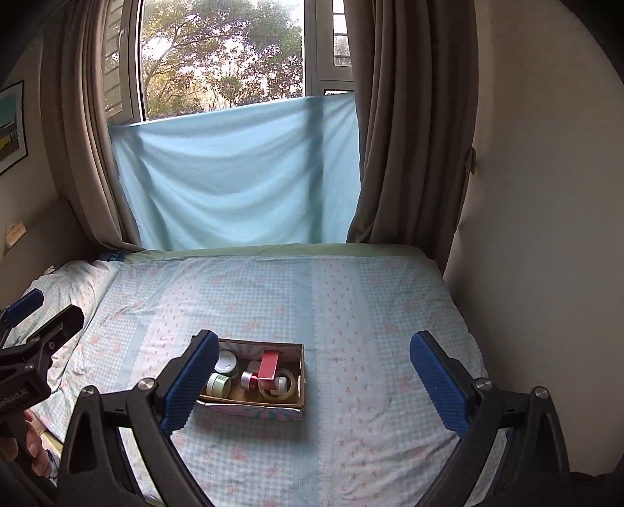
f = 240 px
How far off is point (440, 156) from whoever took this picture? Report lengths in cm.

About 77.9 cm.

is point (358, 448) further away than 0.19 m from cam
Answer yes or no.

Yes.

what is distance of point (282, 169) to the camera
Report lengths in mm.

1021 mm.

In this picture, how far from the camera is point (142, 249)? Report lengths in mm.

Close to 1101 mm.

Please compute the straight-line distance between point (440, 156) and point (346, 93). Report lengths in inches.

Roughly 18.2 in.

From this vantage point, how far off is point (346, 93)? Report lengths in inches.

I'd say 31.4 in.

